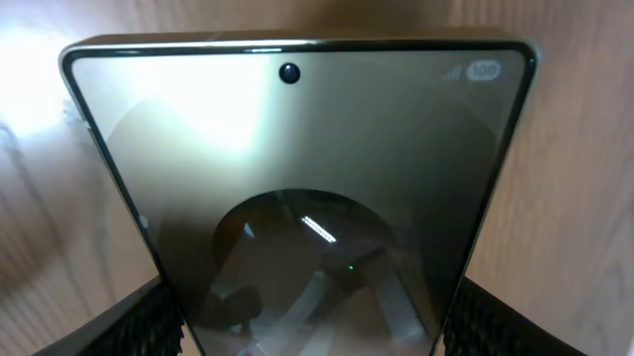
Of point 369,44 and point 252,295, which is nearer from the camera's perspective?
point 369,44

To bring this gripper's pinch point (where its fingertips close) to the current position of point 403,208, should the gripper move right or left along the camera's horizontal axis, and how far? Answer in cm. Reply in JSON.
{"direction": "right", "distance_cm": 1.9}

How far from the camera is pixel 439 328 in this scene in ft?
0.29

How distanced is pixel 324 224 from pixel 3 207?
188 millimetres

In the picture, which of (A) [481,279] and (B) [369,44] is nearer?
(B) [369,44]

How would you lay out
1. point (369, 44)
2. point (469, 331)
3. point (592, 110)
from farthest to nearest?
1. point (592, 110)
2. point (469, 331)
3. point (369, 44)

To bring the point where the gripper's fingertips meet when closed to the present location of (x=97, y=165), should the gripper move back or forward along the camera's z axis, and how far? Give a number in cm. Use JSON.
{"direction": "forward", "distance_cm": 7.7}

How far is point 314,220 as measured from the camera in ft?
0.24

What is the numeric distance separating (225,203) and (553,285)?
1.438 feet

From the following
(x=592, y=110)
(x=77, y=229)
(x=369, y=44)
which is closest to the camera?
(x=369, y=44)

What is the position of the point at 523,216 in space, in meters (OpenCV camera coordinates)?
(0.197, 0.036, 0.307)

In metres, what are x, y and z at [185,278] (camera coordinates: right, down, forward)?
(-0.034, 0.026, 0.082)

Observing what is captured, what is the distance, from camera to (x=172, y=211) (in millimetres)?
71

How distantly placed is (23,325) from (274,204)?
22.1 centimetres

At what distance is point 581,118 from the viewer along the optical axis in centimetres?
28.5

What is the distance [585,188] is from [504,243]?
10.6cm

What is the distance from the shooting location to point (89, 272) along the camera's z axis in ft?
0.63

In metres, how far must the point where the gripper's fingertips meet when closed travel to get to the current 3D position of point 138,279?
0.16

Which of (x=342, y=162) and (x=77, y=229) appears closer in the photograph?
(x=342, y=162)

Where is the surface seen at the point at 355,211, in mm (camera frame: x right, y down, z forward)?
(8, 7, 71)

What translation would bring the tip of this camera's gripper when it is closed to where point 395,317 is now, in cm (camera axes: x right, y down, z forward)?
(2.2, 0.4, -0.7)

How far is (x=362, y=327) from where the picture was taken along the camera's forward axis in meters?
0.09

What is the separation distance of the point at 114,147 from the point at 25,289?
0.619 ft

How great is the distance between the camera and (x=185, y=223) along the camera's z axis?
0.240 ft

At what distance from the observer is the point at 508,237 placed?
312mm

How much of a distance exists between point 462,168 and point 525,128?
0.25 meters

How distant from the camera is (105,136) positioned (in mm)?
62
